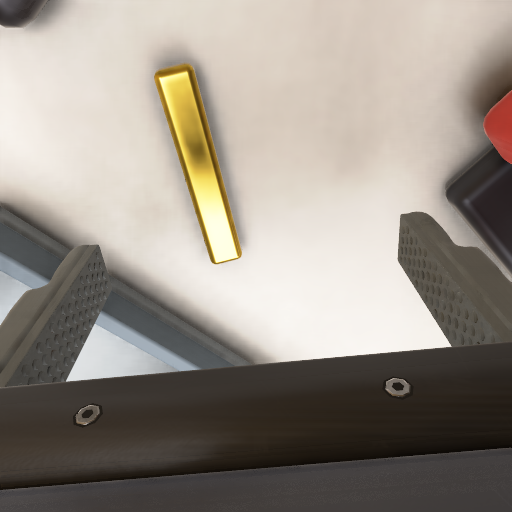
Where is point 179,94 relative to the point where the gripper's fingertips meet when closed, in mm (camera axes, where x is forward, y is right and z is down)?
(4, -28, -61)

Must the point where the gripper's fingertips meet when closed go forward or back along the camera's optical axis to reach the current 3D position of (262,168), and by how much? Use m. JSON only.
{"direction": "forward", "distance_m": 0.035}

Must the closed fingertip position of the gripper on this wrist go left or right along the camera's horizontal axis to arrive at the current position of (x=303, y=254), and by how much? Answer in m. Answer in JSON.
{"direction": "right", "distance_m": 0.027}

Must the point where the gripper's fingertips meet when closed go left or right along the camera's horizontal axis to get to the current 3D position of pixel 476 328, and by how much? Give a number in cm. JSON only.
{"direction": "right", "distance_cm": 5.6}

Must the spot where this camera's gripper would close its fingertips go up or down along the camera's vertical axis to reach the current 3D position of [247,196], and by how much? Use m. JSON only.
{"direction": "up", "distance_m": 0.027}

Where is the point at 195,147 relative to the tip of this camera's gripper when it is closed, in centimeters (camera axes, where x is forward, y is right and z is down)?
(1.5, -2.3, -4.3)

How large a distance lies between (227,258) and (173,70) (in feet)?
0.281

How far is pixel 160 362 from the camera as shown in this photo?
231mm

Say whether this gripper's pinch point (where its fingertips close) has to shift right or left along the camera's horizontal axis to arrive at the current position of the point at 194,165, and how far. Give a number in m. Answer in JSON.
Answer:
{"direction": "left", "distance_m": 0.024}

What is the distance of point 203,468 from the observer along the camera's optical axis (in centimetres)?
6.1

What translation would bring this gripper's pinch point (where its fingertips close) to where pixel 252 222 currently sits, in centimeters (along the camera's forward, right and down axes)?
(4.7, 0.0, -1.5)

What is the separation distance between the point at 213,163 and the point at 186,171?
12 mm

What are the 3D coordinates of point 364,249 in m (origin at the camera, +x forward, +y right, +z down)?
(0.229, 0.057, -0.003)

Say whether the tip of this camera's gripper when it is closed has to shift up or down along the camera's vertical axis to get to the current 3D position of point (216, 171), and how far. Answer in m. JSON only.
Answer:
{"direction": "up", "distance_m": 0.035}

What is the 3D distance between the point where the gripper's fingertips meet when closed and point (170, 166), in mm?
59

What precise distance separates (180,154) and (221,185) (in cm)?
2.2

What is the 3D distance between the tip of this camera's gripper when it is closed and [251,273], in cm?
6.3

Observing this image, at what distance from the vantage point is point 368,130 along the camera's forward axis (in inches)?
7.75

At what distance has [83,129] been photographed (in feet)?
0.587

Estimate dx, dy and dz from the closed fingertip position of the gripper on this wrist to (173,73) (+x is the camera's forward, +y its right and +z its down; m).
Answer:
(0.001, -0.029, -0.068)
